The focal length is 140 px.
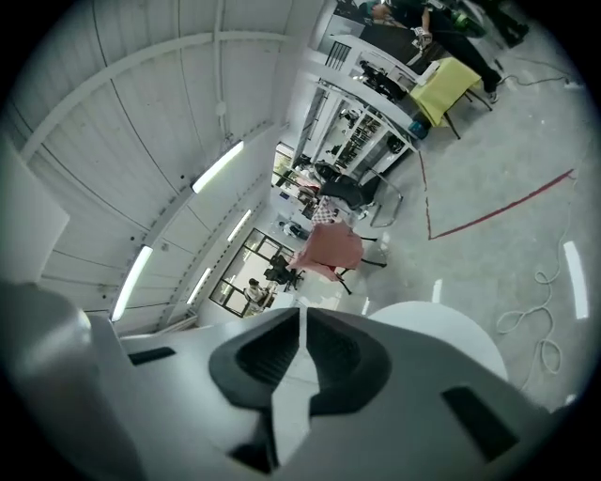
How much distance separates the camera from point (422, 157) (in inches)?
53.34

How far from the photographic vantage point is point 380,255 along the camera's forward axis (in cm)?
141.6

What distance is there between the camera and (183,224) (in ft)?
6.779

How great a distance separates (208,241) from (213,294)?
6.003 feet

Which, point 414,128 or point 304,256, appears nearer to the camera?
point 304,256

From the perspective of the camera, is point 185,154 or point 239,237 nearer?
point 185,154

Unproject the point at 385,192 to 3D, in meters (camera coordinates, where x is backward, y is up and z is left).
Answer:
(-1.950, 0.718, -1.282)

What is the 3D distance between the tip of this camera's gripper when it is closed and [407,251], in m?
1.355

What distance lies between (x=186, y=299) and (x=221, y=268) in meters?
1.391

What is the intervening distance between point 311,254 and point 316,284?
5.669 ft

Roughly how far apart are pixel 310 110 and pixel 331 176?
48.06 inches

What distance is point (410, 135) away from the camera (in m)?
1.627

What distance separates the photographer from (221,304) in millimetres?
3816

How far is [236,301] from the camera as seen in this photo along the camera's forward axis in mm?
3959

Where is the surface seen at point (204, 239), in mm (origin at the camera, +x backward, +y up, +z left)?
(-2965, -16, 2341)

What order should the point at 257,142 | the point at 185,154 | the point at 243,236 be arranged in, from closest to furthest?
the point at 185,154 → the point at 257,142 → the point at 243,236

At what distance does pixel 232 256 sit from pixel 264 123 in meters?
3.766

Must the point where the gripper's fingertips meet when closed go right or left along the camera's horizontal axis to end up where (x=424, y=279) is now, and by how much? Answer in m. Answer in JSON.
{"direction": "right", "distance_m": 0.873}

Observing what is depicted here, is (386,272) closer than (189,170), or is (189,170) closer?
(386,272)

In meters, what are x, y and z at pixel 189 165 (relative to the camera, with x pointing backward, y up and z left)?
(-1.550, 1.028, 1.604)

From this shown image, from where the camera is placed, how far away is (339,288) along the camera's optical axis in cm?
183.8

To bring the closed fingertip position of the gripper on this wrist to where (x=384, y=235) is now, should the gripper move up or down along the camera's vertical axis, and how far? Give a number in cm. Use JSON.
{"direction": "up", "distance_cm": 8.9}

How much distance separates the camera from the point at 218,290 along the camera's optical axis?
12.762ft

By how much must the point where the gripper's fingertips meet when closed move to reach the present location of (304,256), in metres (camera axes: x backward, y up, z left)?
(-1.051, -0.100, -0.024)

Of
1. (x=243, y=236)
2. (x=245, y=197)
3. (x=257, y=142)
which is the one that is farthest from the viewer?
(x=243, y=236)

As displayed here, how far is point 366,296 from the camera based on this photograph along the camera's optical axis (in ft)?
4.188

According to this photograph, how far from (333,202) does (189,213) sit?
2596 mm
